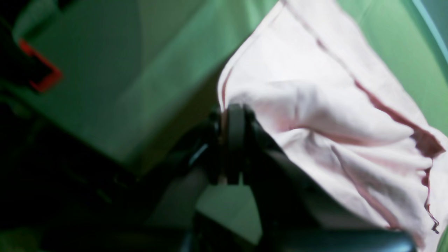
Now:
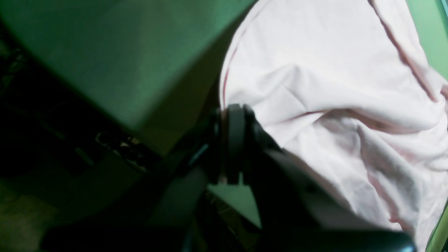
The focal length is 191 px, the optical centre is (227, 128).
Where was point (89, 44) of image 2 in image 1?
[108, 118]
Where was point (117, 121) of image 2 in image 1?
[130, 169]
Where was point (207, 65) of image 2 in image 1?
[193, 117]
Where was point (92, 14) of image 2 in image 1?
[108, 97]
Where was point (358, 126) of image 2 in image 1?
[334, 145]
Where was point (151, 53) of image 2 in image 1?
[151, 116]
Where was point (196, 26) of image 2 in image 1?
[182, 91]
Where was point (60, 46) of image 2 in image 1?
[89, 123]
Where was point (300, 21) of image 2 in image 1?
[264, 70]
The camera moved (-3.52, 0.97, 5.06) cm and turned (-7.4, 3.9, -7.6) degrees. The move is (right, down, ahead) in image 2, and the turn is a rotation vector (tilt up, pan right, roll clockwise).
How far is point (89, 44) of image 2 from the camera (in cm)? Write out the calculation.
In image 1: (108, 118)
Lens distortion: small
With the camera's turn undone = (108, 118) rotated by (7.4, -3.9, 7.6) degrees = (91, 74)
Disparity in y = 74 - 44 = 30 px
Pixels from centre = 74 - 128 = -54 px
Depth = (focal length × move down - pixels from centre × move ahead) / disparity = (191 × 0.97 - (-54) × 5.06) / 30 = (185.27 - (-273.24)) / 30 = 458.51 / 30 = 15.3 cm
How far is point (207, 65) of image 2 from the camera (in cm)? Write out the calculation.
In image 1: (193, 117)
Lens distortion: small
With the camera's turn undone = (193, 117) rotated by (7.4, -3.9, 7.6) degrees = (182, 86)
Disparity in x = 182 - 207 = -25 px
Pixels from centre = 182 - 227 = -45 px
Depth = (focal length × move right - pixels from centre × move ahead) / disparity = (191 × (-3.52) - (-45) × 5.06) / (-25) = (-672.32 - (-227.7)) / (-25) = -444.62 / (-25) = 17.8 cm
